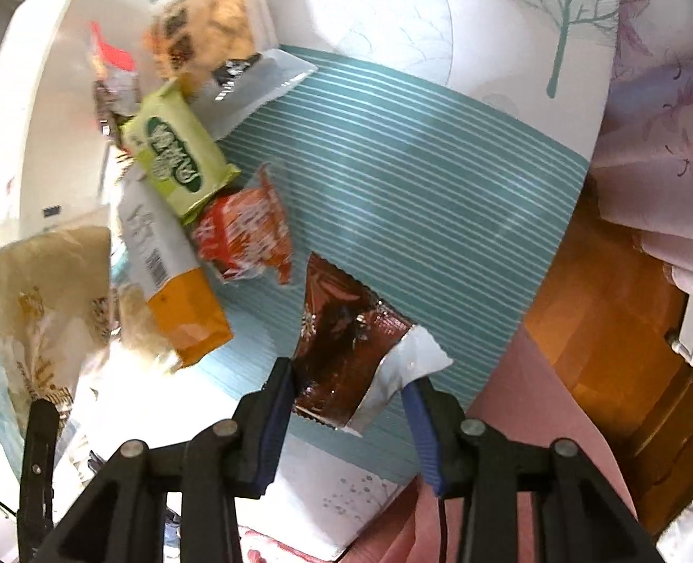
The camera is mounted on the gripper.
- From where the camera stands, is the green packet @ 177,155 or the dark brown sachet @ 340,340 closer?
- the dark brown sachet
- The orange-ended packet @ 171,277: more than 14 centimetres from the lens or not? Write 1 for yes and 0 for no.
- 1
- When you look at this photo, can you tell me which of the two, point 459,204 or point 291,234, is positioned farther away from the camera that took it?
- point 291,234
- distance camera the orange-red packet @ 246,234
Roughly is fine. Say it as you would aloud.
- sixteen centimetres
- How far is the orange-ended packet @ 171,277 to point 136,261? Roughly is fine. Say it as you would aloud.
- three centimetres
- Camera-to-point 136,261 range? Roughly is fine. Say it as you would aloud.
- seventeen centimetres
